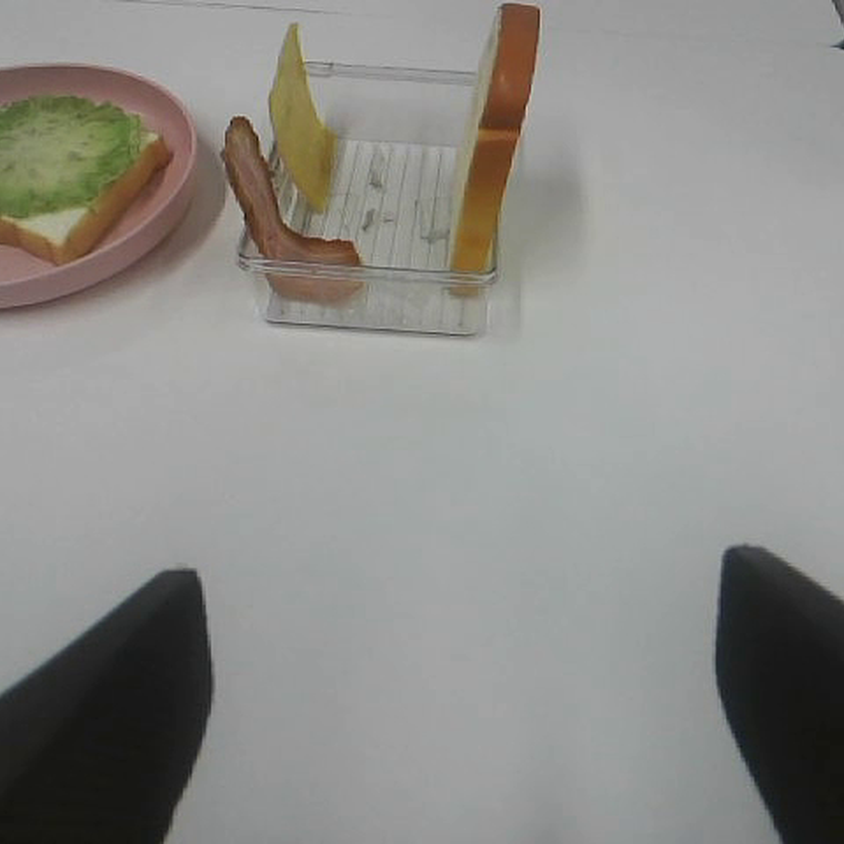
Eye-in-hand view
If the brown bacon strip at [248, 171] and the pale top bread slice at [57, 236] were packed into a tray keeping their left-to-right order from the photo, which end would the pale top bread slice at [57, 236] go in, right or left? Left.
Would pulling the brown bacon strip at [248, 171] toward the pale top bread slice at [57, 236] mean dragging it to the left in the image? Yes.
